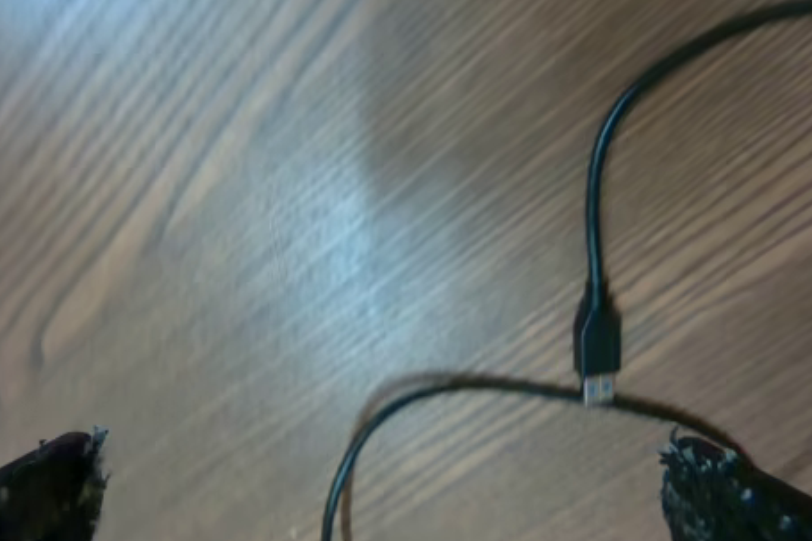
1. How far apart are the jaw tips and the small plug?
0.150 m.
